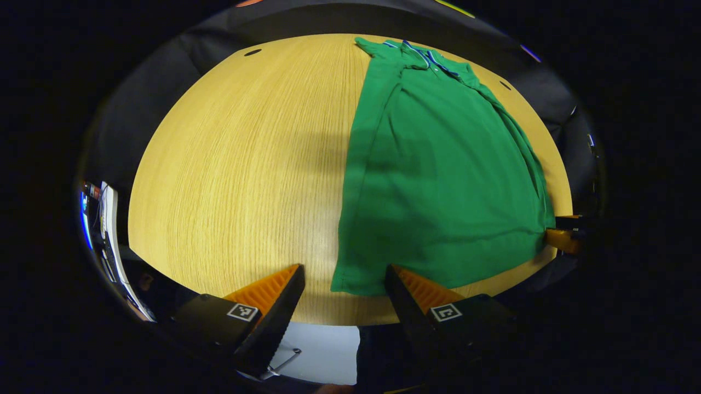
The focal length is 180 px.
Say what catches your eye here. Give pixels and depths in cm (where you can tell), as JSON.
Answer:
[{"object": "green polo shirt", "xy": [443, 175]}, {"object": "wooden table", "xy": [247, 164], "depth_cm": 18.8}]

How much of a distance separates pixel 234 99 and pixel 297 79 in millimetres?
130

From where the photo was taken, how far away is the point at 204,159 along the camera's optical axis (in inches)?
7.44

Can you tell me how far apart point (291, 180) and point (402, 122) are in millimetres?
169

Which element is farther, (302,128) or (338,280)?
(302,128)

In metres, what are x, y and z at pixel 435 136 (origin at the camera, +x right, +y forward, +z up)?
(0.119, 0.207, 0.099)

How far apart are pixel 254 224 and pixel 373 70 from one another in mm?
362

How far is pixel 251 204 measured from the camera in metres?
0.175

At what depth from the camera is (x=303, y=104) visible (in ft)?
0.728

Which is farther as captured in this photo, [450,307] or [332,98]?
[332,98]

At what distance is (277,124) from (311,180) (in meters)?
0.114

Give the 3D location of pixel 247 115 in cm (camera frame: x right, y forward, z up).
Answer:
(-16.2, 21.5, 15.3)

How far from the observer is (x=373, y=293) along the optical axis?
0.154 metres

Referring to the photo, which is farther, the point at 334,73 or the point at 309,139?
the point at 334,73

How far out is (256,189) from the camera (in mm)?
180

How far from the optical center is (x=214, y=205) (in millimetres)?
172

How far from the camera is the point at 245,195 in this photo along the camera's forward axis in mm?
178

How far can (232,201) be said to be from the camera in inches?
6.88
